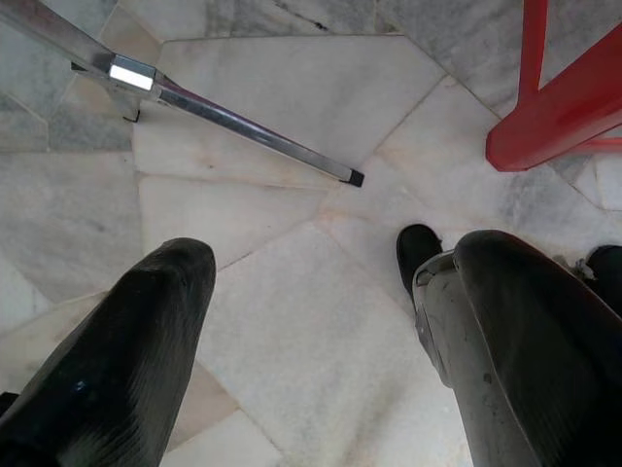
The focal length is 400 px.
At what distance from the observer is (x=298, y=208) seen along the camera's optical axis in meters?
0.65

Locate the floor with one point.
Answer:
(283, 97)

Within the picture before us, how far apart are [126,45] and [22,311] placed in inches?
20.53

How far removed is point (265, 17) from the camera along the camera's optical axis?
2.125 feet

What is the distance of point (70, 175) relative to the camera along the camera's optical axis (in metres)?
0.70

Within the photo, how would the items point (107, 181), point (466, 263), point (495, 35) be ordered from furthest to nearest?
point (107, 181) > point (495, 35) > point (466, 263)

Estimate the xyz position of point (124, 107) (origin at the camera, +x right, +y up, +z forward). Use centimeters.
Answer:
(-32.2, 21.1, 66.2)

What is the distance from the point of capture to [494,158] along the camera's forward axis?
0.60 meters

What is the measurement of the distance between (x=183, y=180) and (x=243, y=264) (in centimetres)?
17.6

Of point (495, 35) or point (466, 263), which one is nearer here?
point (466, 263)

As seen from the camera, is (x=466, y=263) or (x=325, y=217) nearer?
(x=466, y=263)

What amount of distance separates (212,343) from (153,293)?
0.65 meters

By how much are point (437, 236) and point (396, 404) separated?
0.915 feet

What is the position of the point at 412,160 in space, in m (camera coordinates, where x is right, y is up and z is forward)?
(0.154, 0.115, 0.626)

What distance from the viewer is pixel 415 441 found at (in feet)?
2.09

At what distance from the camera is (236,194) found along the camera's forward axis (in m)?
0.66

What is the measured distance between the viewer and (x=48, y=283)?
718 mm

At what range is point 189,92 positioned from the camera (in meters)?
0.40
